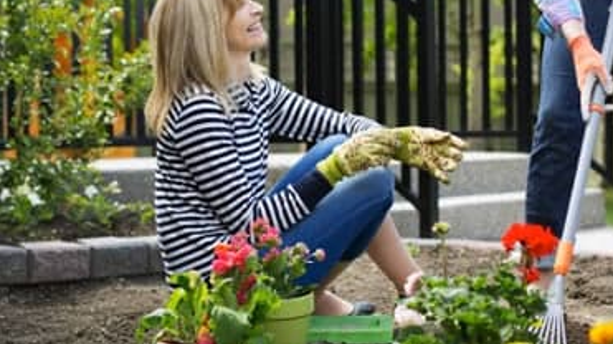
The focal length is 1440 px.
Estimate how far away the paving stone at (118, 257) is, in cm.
479.3
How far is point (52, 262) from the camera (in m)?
4.703
